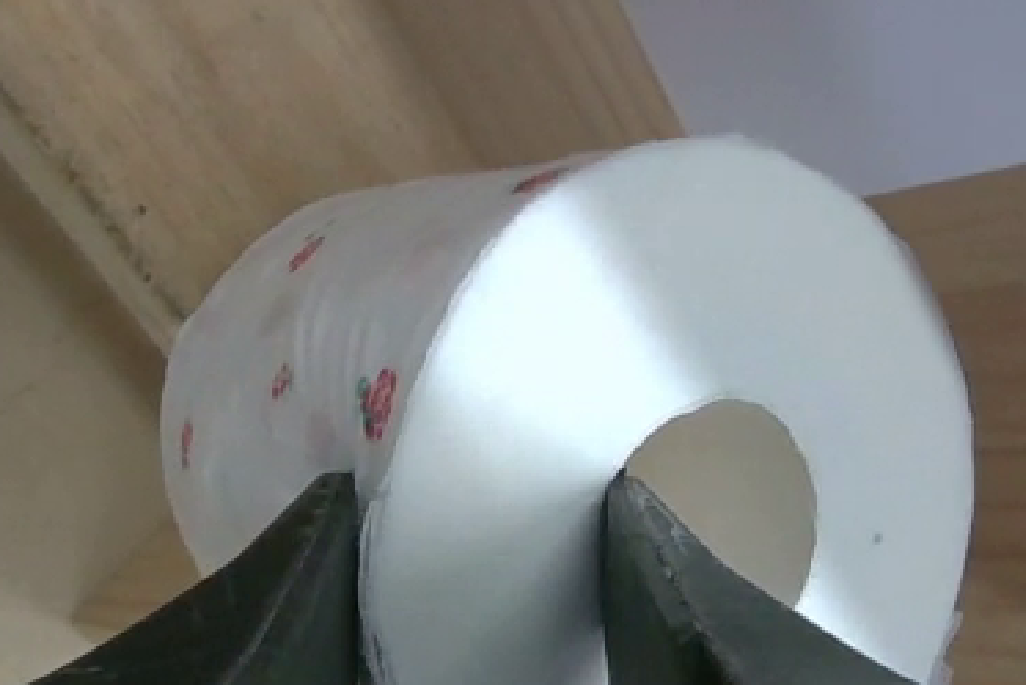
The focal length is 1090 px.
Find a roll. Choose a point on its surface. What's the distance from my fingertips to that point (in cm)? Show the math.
Where the fingertips would meet: pixel (481, 483), depth ≈ 14.9 cm
Roll: pixel (526, 364), depth ≈ 13.0 cm
Ahead = object depth − fingertip depth = 13.0 − 14.9 = -1.9 cm
Right of the fingertips ≈ 0.6 cm
Down from the fingertips ≈ -1.6 cm
Straight-line distance = √(ahead² + right² + down²) = √((-1.9)² + 0.6² + (-1.6)²) = 2.6 cm
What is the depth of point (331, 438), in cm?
14.7
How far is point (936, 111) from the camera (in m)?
0.492
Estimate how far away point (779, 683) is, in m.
0.073
